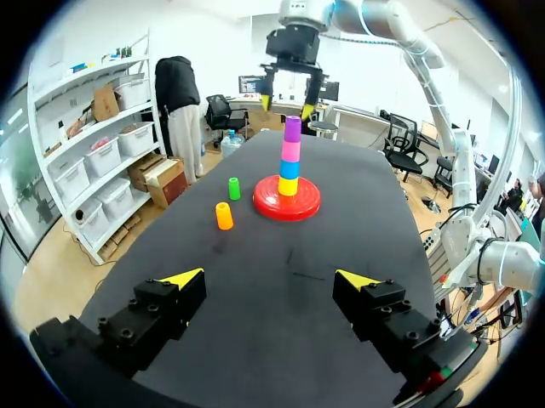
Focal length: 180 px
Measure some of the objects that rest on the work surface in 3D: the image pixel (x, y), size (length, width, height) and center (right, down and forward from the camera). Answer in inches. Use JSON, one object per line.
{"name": "orange plastic cup", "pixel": [225, 221], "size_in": [1.2, 1.0, 2.1], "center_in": [-4.0, 1.2, 14.7]}

